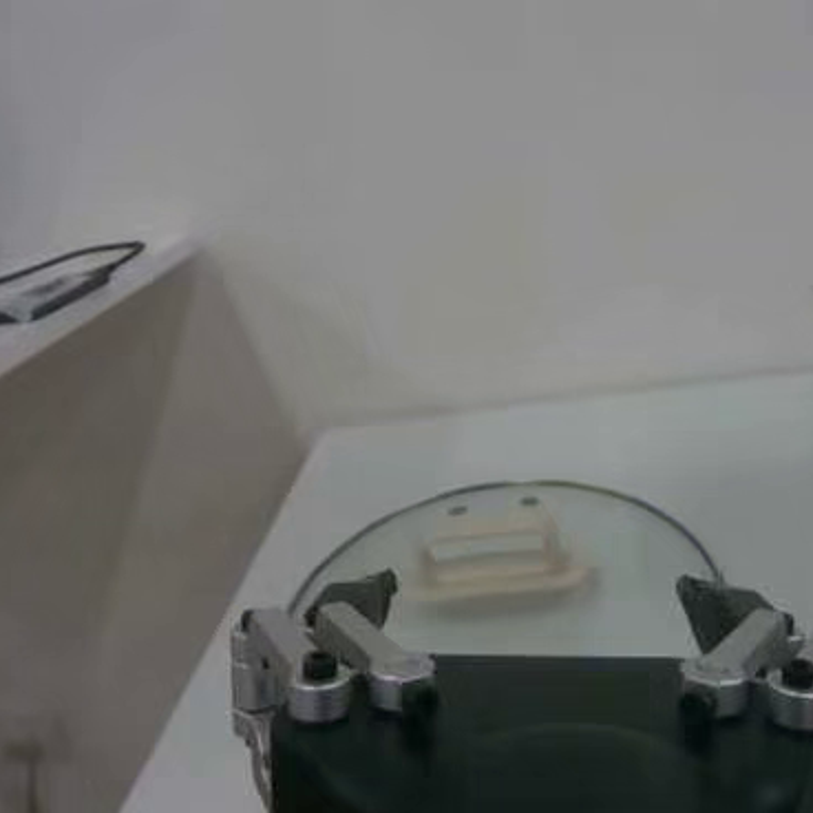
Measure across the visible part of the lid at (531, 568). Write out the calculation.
Real size ~ 27.4 cm
Edges: (317, 568), (716, 568)
Size in pixels = 716 - 317 = 399 px
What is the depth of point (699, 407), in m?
0.644
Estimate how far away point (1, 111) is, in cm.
61.7
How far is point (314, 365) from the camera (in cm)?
70.3
